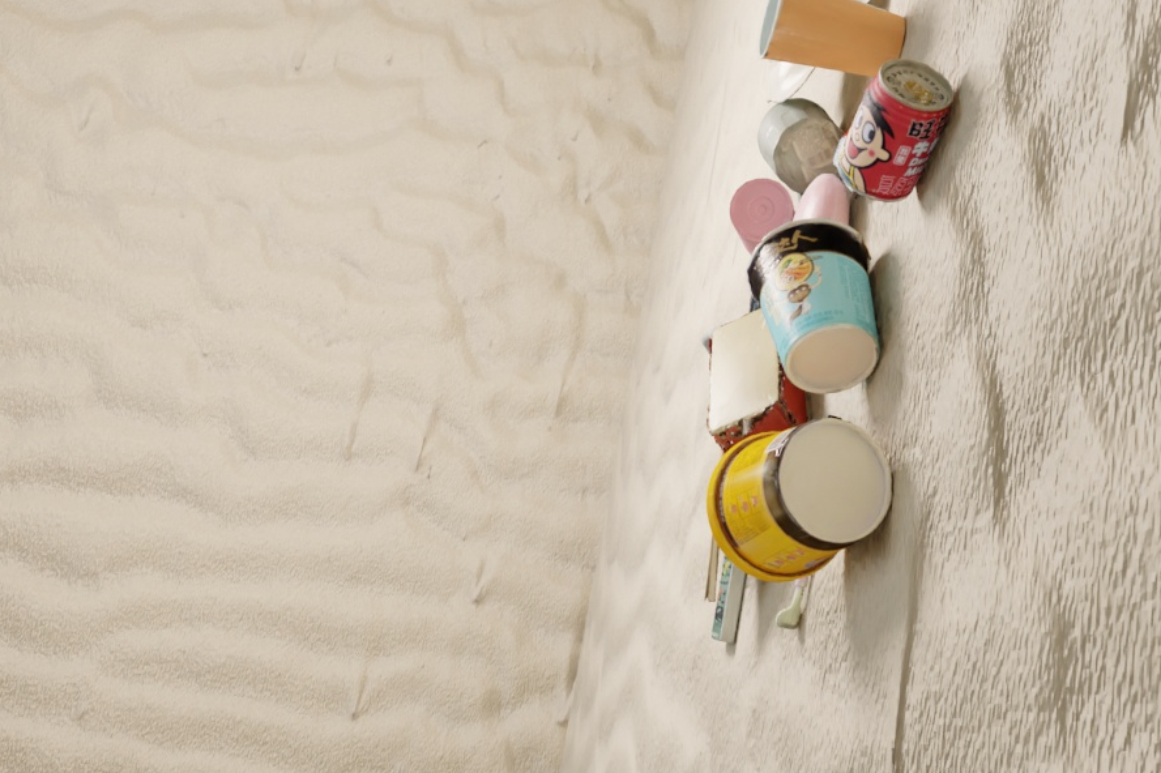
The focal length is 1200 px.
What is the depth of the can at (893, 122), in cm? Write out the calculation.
Edge pixels: (926, 64), (860, 195)
Physical span ≈ 11.4 cm
Span in the image = √((926 - 860)² + (195 - 64)²) = 147 px
Depth = focal length × physical span / span in the image = 1200 × 11.4 / 147 = 93.1 cm
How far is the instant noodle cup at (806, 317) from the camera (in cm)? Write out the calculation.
Edge pixels: (813, 220), (813, 393)
Physical span ≈ 14.5 cm
Span in the image = 393 - 220 = 173 px
Depth = focal length × physical span / span in the image = 1200 × 14.5 / 173 = 100.6 cm
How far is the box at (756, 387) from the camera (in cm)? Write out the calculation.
Edge pixels: (725, 323), (785, 429)
Physical span ≈ 12.0 cm
Span in the image = √((785 - 725)² + (429 - 323)²) = 122 px
Depth = focal length × physical span / span in the image = 1200 × 12.0 / 122 = 118.0 cm
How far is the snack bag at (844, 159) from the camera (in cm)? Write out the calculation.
Edge pixels: (844, 134), (855, 194)
Physical span ≈ 5.8 cm
Span in the image = √((855 - 844)² + (194 - 134)²) = 61 px
Depth = focal length × physical span / span in the image = 1200 × 5.8 / 61 = 114.1 cm
